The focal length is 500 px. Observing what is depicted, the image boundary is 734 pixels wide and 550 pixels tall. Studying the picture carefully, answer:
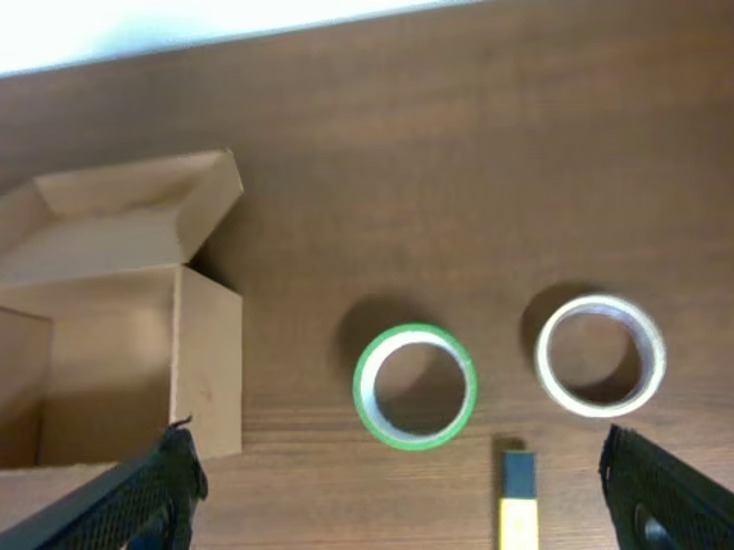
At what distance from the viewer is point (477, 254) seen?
0.419 m

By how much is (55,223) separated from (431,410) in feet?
1.303

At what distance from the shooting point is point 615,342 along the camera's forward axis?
38.0 cm

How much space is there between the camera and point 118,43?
547 millimetres

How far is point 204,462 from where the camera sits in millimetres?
422

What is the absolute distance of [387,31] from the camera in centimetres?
49.2

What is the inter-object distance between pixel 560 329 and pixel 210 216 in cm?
29.6

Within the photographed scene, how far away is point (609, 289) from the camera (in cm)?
39.0

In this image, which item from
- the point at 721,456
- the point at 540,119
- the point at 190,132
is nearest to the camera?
the point at 721,456

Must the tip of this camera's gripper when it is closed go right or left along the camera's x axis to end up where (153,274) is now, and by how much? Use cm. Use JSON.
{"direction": "left", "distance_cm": 16.1}

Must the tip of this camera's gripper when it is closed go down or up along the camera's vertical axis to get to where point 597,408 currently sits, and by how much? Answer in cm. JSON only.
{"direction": "down", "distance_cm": 6.4}

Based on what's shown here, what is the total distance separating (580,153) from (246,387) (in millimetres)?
354

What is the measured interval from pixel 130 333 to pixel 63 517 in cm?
43.8

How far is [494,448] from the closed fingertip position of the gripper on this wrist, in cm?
31.5

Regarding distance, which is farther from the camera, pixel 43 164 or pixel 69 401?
pixel 43 164

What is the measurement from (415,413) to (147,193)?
0.322 meters

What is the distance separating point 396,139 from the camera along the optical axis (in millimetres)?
461

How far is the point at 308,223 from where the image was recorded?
0.457 meters

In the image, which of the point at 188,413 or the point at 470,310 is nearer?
the point at 188,413

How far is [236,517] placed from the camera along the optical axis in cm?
40.6

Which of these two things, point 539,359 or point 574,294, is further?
point 574,294

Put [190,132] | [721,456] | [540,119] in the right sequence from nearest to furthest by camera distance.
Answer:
[721,456], [540,119], [190,132]

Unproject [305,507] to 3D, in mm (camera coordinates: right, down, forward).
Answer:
(-48, 185, 397)

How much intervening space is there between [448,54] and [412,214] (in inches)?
6.61

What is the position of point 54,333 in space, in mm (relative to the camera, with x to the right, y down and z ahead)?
(-289, 55, 482)

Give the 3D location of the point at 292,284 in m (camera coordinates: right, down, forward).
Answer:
(-0.064, 0.009, 0.445)

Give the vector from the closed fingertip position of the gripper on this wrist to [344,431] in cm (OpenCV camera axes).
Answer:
(-2.4, 9.3, 31.0)
